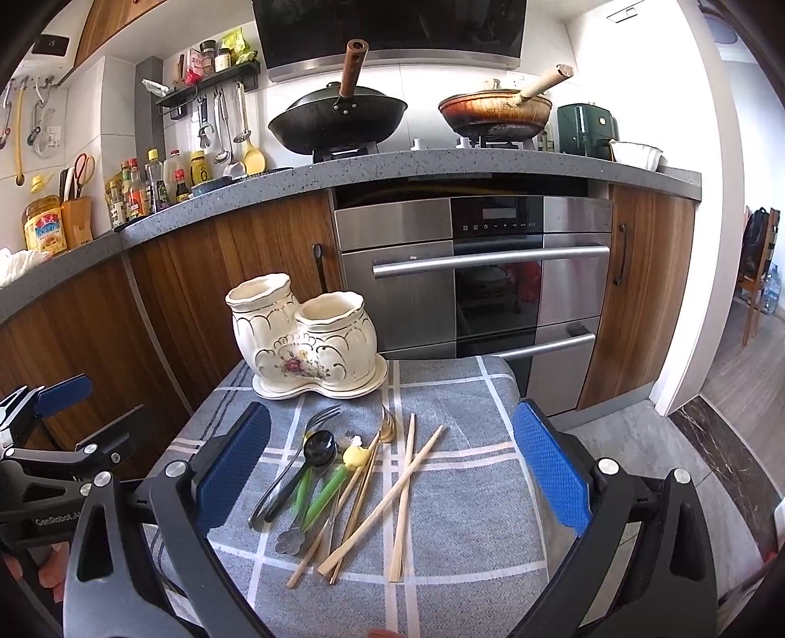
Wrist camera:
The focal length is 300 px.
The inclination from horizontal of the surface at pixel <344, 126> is 41°.
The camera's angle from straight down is 63°.
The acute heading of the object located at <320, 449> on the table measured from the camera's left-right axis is 56°.
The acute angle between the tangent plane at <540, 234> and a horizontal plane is 89°.
